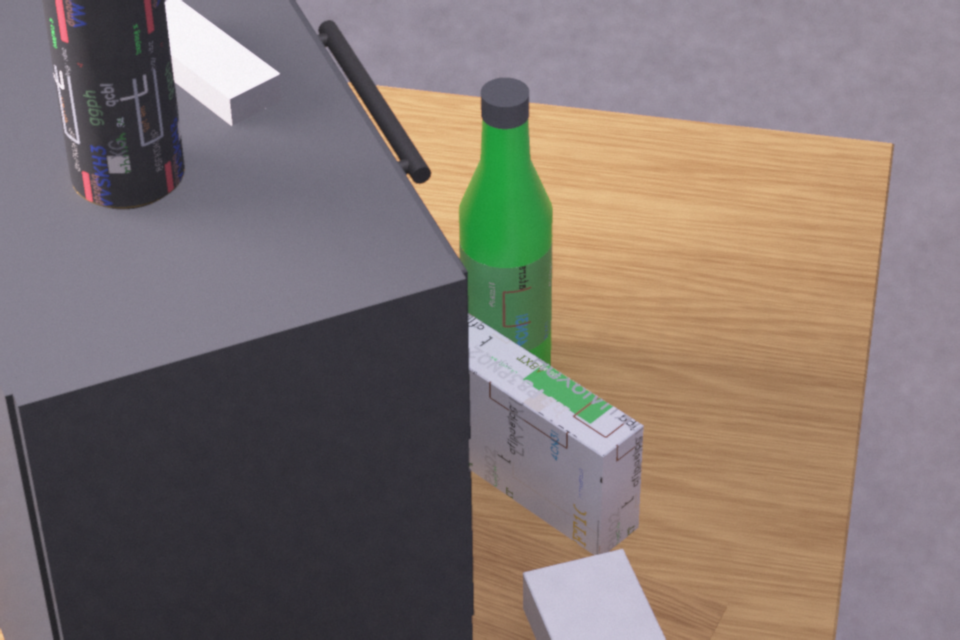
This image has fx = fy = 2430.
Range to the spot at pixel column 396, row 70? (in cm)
300 centimeters.
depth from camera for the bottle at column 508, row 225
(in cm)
152 centimeters.
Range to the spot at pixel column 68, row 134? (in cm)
110 centimeters.
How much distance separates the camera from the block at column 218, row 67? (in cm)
117 centimeters.
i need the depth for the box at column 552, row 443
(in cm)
148 centimeters.
